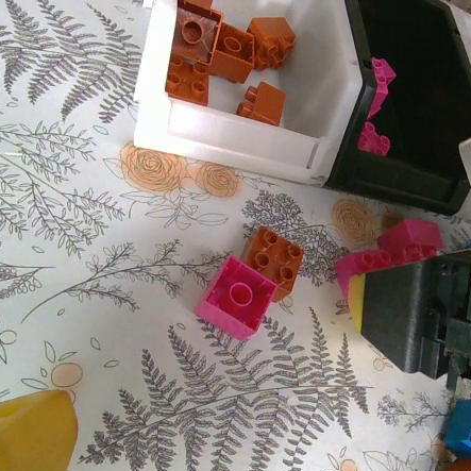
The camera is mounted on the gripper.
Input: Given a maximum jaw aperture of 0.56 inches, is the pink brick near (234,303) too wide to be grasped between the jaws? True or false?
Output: true
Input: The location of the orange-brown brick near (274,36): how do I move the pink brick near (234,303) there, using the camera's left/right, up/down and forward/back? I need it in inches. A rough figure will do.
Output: 1 to the right, 7 up, 3 forward
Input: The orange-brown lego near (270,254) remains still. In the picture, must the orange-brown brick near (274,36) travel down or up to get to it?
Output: down
